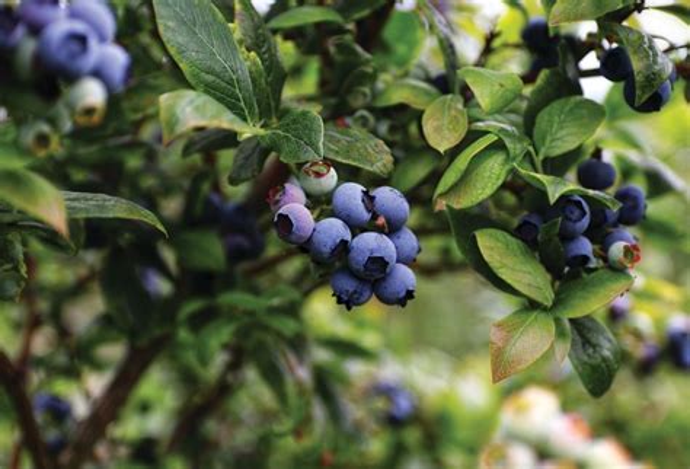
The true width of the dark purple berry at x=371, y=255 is 1.6 cm.
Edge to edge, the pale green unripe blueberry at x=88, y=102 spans 1.1 cm.
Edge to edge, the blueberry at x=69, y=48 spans 1.7 cm.
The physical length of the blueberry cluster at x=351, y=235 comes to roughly 5.3 cm.
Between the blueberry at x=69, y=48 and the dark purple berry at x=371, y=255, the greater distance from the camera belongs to the dark purple berry.
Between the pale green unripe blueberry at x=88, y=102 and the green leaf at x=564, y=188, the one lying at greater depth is the green leaf.
